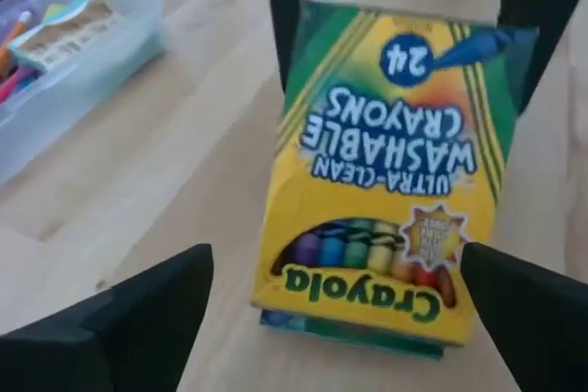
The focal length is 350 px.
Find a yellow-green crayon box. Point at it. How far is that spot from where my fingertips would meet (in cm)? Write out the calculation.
Where the fingertips would meet: at (340, 260), depth ≈ 11.0 cm
Yellow-green crayon box: at (395, 137), depth ≈ 11.2 cm
Forward = object depth - fingertip depth = 11.2 - 11.0 = 0.2 cm
Right of the fingertips ≈ 1.8 cm
Down from the fingertips ≈ -3.9 cm
Straight-line distance = sqrt(forward^2 + right^2 + down^2) = sqrt(0.2^2 + 1.8^2 + (-3.9)^2) = 4.3 cm
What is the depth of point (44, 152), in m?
0.225
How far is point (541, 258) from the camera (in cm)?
15.6
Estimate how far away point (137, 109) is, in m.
0.247
